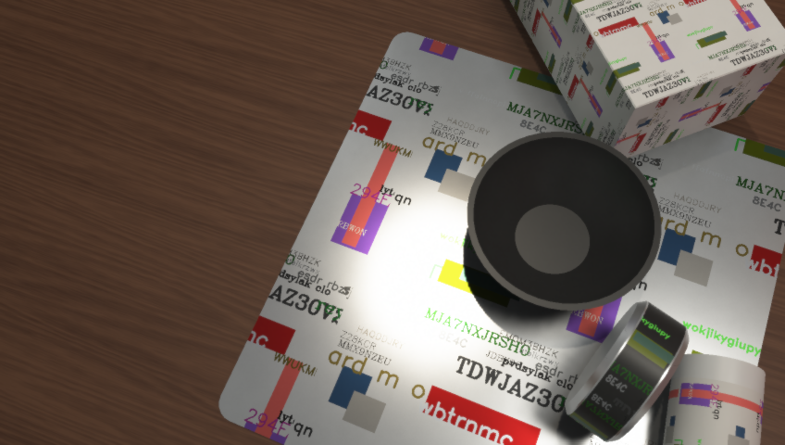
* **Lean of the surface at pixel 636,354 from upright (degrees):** 88°
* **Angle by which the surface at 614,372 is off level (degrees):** 23°
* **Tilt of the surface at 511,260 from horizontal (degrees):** 47°
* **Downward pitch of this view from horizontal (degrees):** 68°
